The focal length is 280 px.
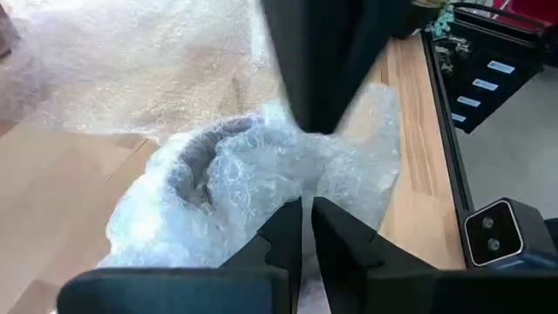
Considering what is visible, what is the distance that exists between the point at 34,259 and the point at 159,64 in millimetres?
197

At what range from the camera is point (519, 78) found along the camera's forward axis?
1.676 ft

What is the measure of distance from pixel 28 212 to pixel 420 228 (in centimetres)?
28.9

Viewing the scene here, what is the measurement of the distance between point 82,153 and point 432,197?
29.6 centimetres

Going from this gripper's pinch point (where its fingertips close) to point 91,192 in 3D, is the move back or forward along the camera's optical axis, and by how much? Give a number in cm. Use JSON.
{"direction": "forward", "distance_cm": 9.1}

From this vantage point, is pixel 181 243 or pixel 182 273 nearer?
pixel 182 273

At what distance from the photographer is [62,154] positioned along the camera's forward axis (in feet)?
0.695

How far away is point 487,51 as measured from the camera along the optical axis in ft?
1.643

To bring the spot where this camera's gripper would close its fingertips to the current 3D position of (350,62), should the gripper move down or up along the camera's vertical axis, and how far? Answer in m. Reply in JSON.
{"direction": "up", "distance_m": 0.045}

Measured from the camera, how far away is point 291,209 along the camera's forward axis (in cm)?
9.1

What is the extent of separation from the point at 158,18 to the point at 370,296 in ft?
1.223

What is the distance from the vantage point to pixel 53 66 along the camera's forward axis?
259 millimetres

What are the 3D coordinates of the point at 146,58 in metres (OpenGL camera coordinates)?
(-0.138, 0.104, -0.288)

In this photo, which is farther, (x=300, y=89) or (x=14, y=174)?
(x=14, y=174)

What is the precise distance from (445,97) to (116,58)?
0.380 metres

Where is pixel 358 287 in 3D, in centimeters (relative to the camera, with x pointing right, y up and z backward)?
(1.7, -2.8, -6.1)

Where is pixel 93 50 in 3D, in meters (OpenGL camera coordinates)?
(-0.189, 0.110, -0.281)

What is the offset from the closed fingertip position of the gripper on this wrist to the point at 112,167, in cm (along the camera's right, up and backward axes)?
(-13.8, 1.3, -10.4)

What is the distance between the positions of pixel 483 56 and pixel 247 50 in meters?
0.452

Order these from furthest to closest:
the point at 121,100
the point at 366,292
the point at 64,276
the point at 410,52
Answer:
1. the point at 410,52
2. the point at 121,100
3. the point at 64,276
4. the point at 366,292

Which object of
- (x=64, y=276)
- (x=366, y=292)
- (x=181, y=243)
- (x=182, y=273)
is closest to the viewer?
(x=182, y=273)

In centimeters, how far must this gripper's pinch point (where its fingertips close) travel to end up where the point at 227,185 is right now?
3.5

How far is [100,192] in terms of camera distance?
0.201 metres

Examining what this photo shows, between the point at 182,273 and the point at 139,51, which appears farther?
the point at 139,51

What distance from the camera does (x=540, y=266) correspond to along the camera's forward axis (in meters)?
0.186

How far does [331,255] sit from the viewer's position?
79mm

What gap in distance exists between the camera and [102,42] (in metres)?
0.289
